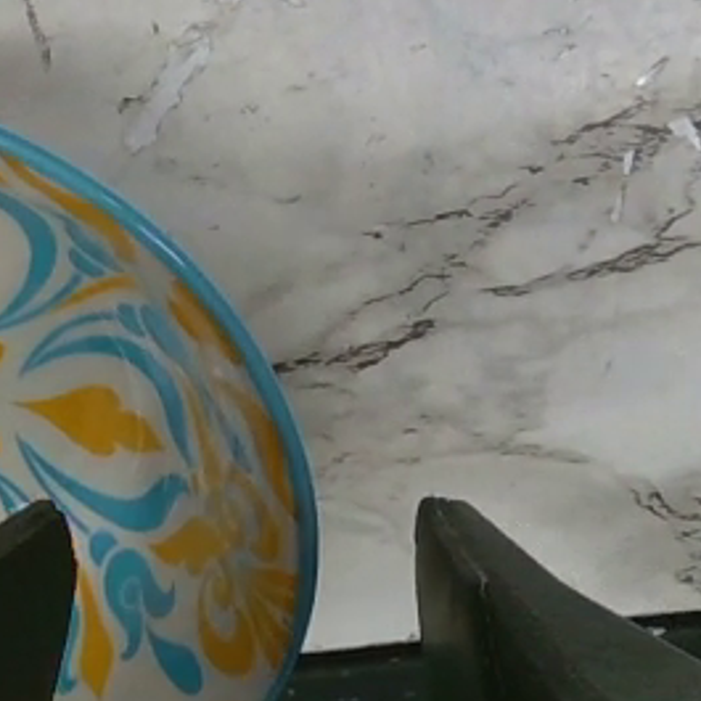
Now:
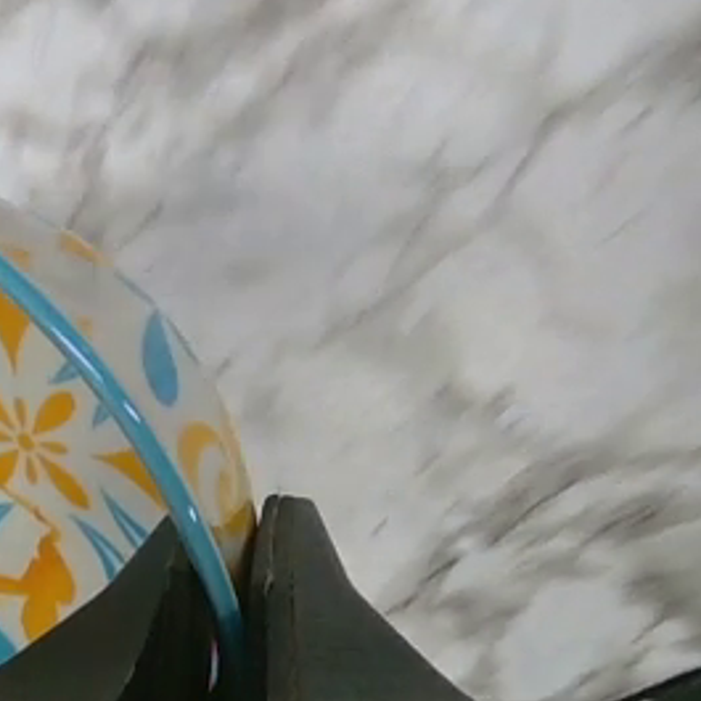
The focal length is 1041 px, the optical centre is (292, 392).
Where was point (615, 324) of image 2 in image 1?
out of view
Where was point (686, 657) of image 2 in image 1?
out of view
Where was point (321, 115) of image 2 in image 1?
out of view
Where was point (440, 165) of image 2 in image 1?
out of view
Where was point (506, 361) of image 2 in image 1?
out of view
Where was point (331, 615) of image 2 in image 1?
on the gripper
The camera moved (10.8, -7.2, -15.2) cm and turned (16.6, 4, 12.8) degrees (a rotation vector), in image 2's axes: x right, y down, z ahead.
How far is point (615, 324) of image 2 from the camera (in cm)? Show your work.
Same point in image 1: out of view, so can't triangulate
Estimated depth ≈ 33.3 cm
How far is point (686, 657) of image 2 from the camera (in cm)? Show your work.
Same point in image 1: out of view, so can't triangulate
Estimated depth ≈ 36.2 cm
